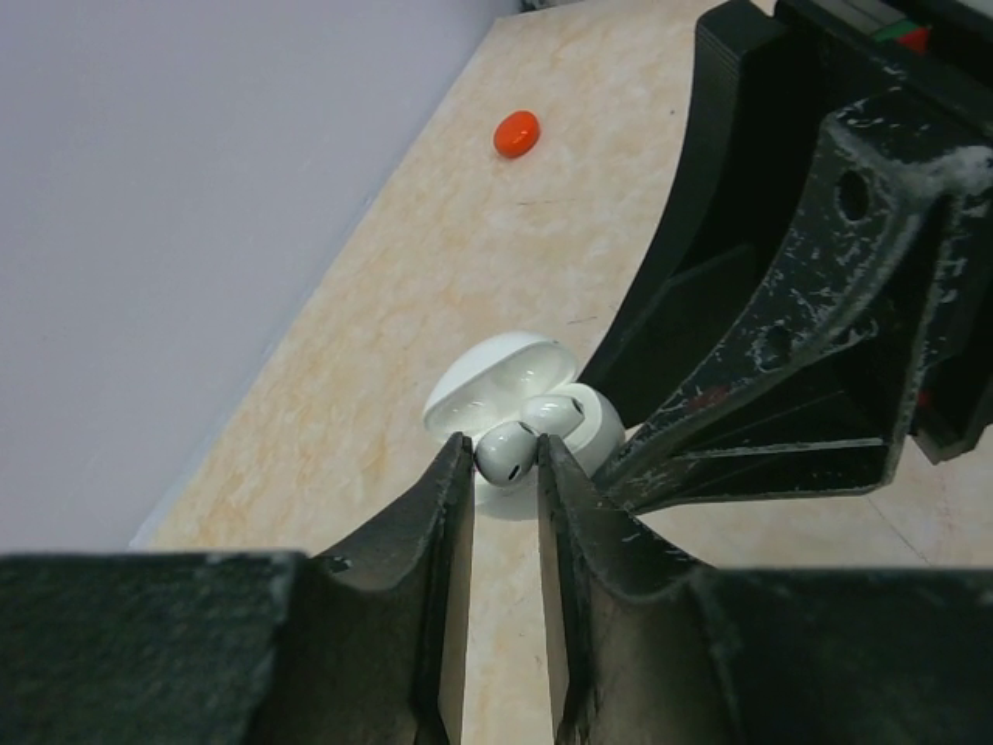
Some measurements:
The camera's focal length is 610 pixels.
Question: Determine the physical width of the white earbud @ (508, 449). Reply in plain English.
Answer: The physical width of the white earbud @ (508, 449) comes out to 0.016 m.

Question: Tell me how far it is between the white earbud @ (508, 449) and the white charging case @ (515, 365). Reply in plain English.
Answer: The actual distance between the white earbud @ (508, 449) and the white charging case @ (515, 365) is close to 0.022 m.

Question: Estimate the camera's range to the white earbud @ (508, 449). Reply in plain English.
Answer: The white earbud @ (508, 449) appears at a camera distance of 0.148 m.

